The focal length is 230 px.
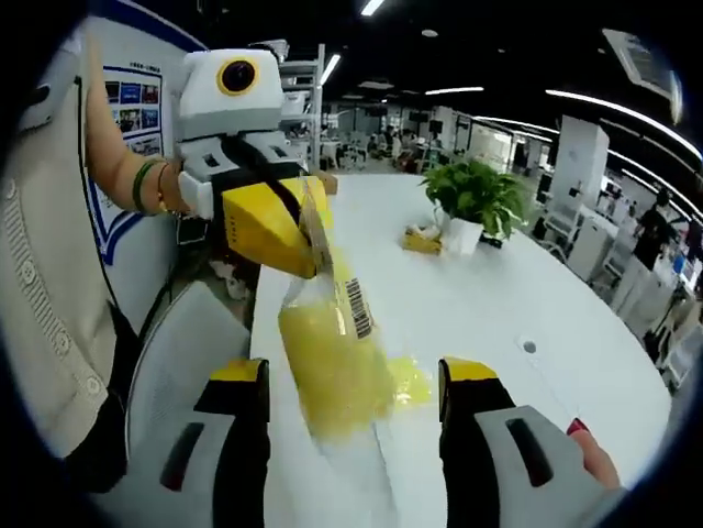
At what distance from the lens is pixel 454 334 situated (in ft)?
1.50

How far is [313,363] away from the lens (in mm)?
81

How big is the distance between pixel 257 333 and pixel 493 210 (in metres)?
0.73

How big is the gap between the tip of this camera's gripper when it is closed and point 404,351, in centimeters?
33.5

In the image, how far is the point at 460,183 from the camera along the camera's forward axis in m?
0.62

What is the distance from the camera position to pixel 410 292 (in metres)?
0.58

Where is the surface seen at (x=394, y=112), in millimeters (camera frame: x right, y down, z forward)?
(1169, -4139, 5497)

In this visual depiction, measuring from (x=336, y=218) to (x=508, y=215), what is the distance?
0.67 meters

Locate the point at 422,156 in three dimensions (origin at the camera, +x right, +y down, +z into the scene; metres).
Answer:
(1.715, -2.568, 5.177)

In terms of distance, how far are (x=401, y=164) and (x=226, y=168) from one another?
6.04 metres

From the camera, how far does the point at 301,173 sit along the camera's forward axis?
111mm

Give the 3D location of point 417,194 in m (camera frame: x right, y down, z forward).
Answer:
(0.399, -0.408, 1.353)

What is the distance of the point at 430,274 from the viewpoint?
2.128ft

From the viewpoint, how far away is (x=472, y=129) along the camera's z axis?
4.66 m

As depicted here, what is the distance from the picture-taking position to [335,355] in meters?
0.08

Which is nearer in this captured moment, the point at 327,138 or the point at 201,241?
the point at 201,241

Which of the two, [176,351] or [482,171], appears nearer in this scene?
[176,351]

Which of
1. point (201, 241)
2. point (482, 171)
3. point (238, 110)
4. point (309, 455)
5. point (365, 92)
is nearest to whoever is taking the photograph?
point (238, 110)

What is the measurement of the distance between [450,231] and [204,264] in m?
2.24

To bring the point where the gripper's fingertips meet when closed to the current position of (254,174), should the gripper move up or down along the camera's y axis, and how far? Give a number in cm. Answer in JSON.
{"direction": "up", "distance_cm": 9.7}

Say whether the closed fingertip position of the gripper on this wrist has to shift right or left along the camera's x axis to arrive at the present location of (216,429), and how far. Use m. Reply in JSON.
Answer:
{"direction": "left", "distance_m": 0.052}

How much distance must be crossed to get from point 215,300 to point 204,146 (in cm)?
35.0

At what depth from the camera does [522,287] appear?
1.943 ft

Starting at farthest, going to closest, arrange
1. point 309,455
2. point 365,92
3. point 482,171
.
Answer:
1. point 365,92
2. point 482,171
3. point 309,455

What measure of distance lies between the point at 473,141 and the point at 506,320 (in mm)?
5984

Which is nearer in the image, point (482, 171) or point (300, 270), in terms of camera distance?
point (300, 270)

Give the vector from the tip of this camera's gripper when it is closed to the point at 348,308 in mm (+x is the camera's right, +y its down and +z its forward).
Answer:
(-13, -40, -54)
